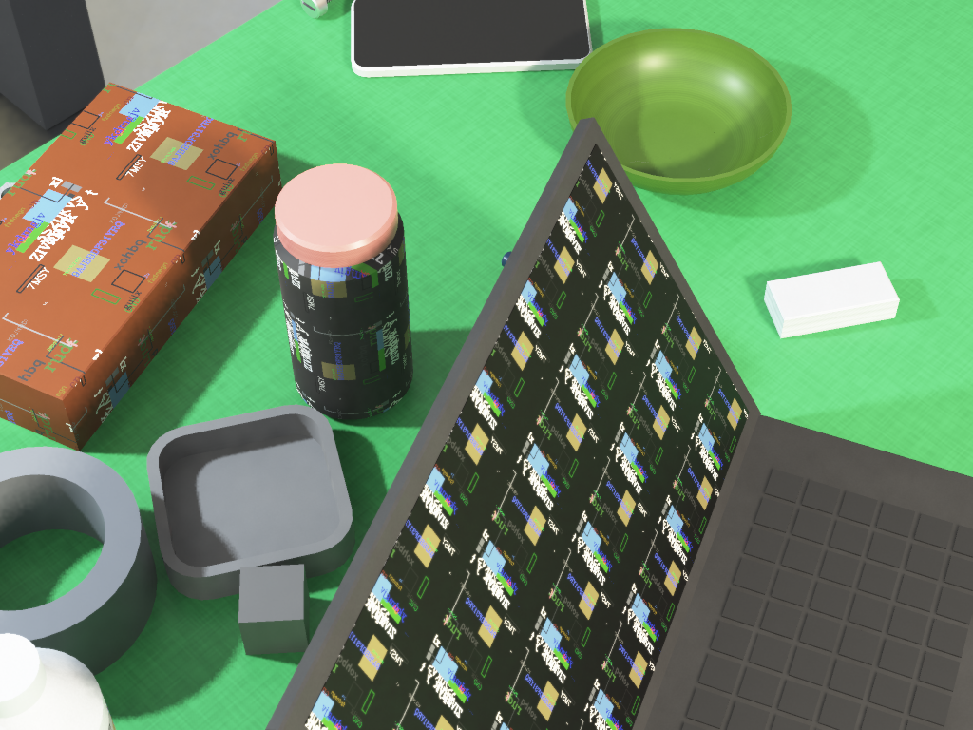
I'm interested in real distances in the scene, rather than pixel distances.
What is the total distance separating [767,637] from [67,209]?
1.453 feet

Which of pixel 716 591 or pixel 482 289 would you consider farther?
pixel 482 289

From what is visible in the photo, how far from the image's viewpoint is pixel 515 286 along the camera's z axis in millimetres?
721

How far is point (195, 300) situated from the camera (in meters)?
0.955

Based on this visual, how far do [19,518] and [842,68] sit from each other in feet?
1.882

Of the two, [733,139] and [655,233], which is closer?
[655,233]

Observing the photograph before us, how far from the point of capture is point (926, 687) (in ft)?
2.600

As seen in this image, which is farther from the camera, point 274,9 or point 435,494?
point 274,9

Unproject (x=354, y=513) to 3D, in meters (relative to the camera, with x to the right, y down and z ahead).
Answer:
(-0.067, 0.076, 0.870)

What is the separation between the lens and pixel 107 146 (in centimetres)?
97.4

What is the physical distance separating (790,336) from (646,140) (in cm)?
16.8

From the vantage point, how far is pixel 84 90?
2.344 meters

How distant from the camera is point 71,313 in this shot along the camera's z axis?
89.6 centimetres

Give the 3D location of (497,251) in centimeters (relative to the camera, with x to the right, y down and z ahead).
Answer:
(0.6, -6.5, 98.3)

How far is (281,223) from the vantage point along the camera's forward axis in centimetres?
81.2

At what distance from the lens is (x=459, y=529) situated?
26.67 inches

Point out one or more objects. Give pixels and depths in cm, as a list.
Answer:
- bowl (682,107): 105.1 cm
- jar (344,290): 82.0 cm

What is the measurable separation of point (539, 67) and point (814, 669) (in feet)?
1.465
